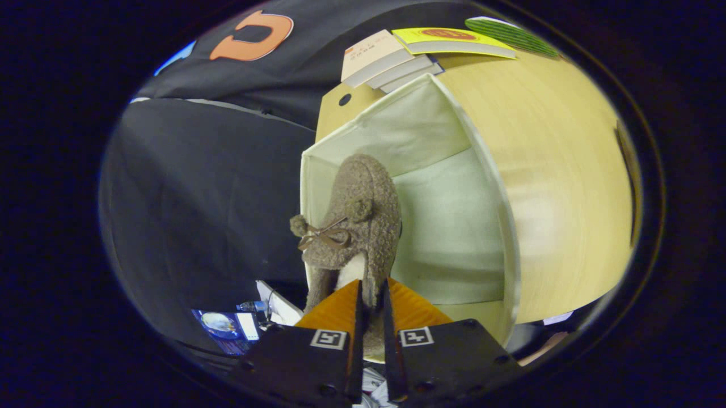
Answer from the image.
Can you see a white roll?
No
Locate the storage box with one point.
<454, 226>
